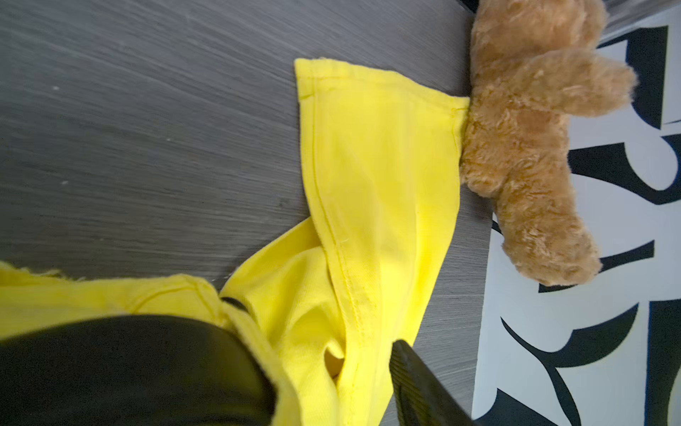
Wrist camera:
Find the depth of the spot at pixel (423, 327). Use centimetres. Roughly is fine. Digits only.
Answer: 26
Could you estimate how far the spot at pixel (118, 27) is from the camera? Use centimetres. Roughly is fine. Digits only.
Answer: 14
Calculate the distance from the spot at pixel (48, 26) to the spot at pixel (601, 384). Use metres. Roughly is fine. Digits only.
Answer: 0.58
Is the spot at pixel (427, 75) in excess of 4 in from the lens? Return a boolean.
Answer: true
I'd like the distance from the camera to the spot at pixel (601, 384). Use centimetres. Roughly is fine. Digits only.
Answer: 29
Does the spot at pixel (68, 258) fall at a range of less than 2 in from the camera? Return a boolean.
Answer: false
